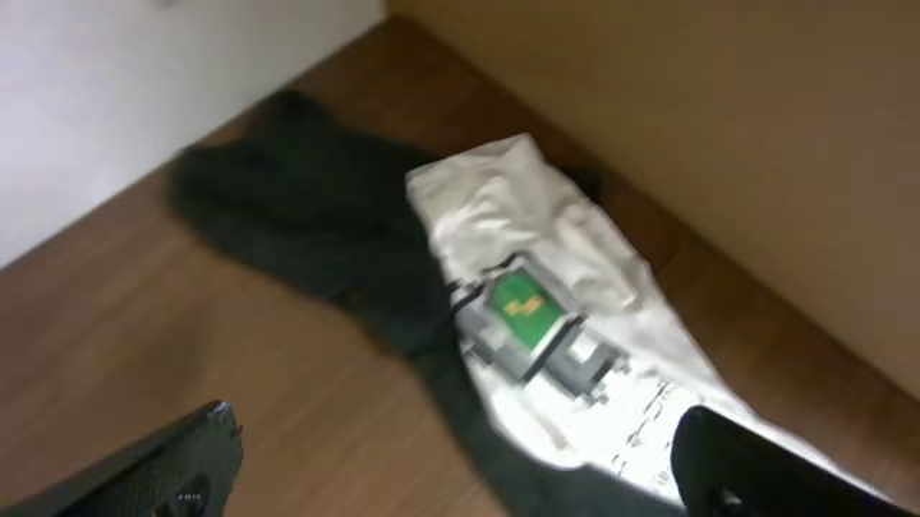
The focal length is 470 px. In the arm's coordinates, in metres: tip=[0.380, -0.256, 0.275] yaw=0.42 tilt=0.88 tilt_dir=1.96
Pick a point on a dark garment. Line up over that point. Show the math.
Dark garment: pixel (289, 196)
Spot straight below the gripper: (446, 465)
Offset right in the picture ≈ -0.146 m
Offset up in the picture ≈ 0.225 m
Picture right, in the arm's axes = (cos(yaw), sin(yaw)) = (cos(0.42), sin(0.42)) = (0.913, 0.408)
Picture up, in the arm's axes = (-sin(yaw), cos(yaw)) = (-0.408, 0.913)
Move = offset right × picture right + offset up × picture up = -0.146 × (0.913, 0.408) + 0.225 × (-0.408, 0.913) = (-0.225, 0.146) m
Goal = tip + move = (0.380, -0.256) + (-0.225, 0.146) = (0.155, -0.110) m
Length of the move = √((-0.225)² + 0.146²) = 0.268 m
Lined up before the move (within 0.02 m)? 0.268 ≥ 0.02, so no
